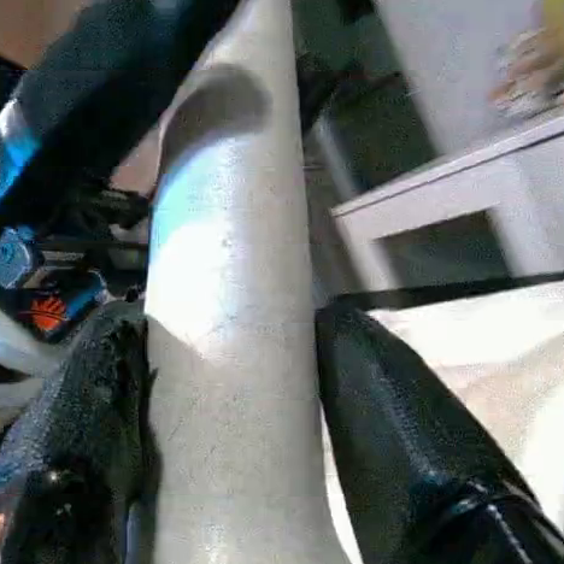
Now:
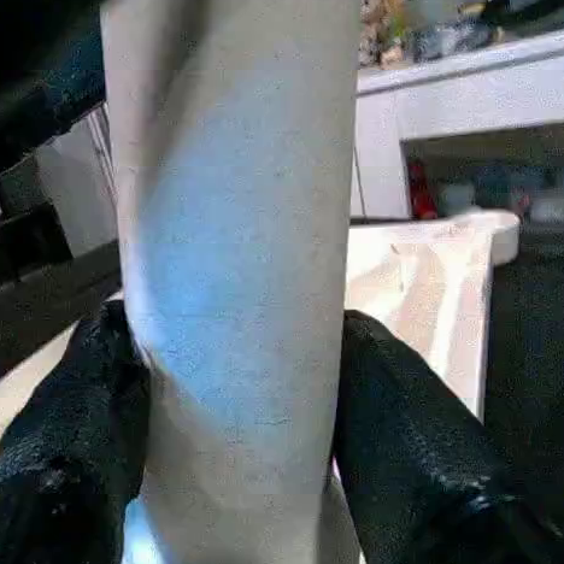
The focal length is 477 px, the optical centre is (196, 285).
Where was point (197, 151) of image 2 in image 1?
[288, 214]
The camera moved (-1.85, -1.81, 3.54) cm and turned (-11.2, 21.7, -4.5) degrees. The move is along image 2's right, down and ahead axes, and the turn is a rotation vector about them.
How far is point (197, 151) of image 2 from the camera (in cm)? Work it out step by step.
Same point in image 1: (288, 214)
Lens distortion: small
Without the rotation = (288, 214) rotated by (11.2, -21.7, 4.5) degrees = (114, 115)
Shift in x = 114 − 197 = -83 px
Pixels from centre = 114 − 196 = -82 px
Depth = (focal length × move right − pixels from centre × move ahead) / shift = (477 × (-1.85) − (-82) × 3.54) / (-83) = (-882.45 − (-290.28)) / (-83) = -592.17 / (-83) = 7.1 cm
